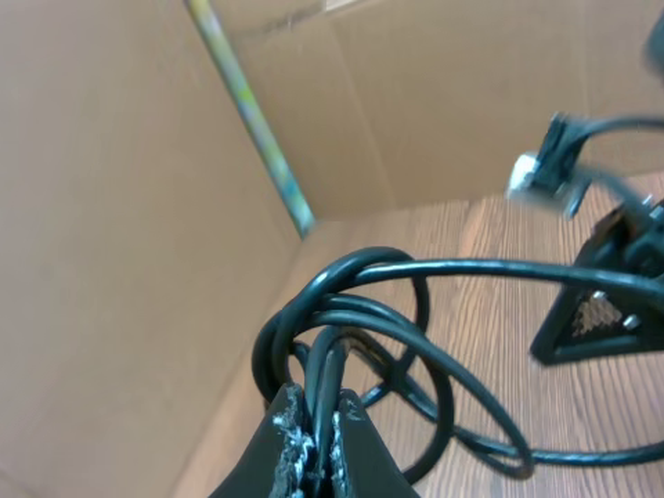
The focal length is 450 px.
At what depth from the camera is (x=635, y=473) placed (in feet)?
1.522

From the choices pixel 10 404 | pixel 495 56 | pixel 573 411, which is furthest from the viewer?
pixel 495 56

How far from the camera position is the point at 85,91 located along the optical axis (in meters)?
0.597

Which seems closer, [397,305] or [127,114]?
[127,114]

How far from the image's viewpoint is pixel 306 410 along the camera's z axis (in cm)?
8.1

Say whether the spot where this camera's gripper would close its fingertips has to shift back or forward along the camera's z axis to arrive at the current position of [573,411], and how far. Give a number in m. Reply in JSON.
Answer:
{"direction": "forward", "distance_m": 0.440}

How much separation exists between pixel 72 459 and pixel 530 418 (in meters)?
0.563

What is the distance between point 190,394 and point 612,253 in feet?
2.132

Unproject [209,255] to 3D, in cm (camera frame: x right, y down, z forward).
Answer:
(-21.4, 1.1, 78.4)

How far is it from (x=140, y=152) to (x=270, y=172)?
0.358 metres

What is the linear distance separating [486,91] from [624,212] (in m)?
0.593

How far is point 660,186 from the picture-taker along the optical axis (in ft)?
2.504

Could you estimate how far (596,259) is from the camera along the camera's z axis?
0.798ft

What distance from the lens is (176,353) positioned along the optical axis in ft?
2.290

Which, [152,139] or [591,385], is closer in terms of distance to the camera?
[591,385]

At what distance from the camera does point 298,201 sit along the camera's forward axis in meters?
1.075

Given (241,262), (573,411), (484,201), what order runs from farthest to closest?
(484,201) > (241,262) > (573,411)

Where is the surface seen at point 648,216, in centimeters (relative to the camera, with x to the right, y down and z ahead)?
(16.4, -1.7, 23.3)

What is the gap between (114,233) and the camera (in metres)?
0.619

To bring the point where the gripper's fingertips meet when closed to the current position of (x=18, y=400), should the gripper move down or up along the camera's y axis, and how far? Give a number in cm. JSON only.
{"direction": "down", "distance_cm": 13.7}

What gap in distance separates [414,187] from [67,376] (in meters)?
0.708

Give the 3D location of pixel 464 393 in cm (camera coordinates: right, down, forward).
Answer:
(17.8, 19.5, 60.6)

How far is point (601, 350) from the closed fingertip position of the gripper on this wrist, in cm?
23.1

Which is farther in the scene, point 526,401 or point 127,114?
point 127,114

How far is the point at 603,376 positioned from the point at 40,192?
72.2cm

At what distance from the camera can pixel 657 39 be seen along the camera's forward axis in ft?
0.669

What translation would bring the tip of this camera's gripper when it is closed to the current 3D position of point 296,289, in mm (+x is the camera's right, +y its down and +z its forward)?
(-71, 50, 832)
